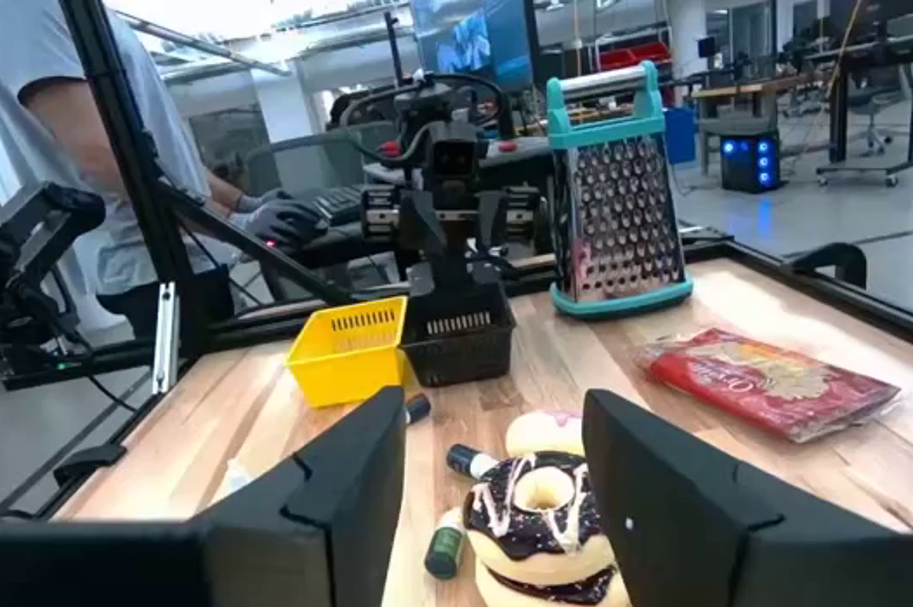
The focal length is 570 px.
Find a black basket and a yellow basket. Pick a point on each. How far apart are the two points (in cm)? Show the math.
Black basket: pixel (455, 345), depth: about 53.0 cm
Yellow basket: pixel (344, 356), depth: about 52.2 cm
Gap across the image: about 10.3 cm
Depth gap = 53.0 - 52.2 = 0.8 cm
Distance = sqrt(gap across the image^2 + depth gap^2) = sqrt(10.3^2 + 0.8^2) = 10.3 cm
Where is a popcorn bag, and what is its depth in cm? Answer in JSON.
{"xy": [795, 396], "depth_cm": 39.5}
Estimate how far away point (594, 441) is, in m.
0.10
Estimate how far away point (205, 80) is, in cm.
458.6
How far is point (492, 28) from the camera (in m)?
1.10
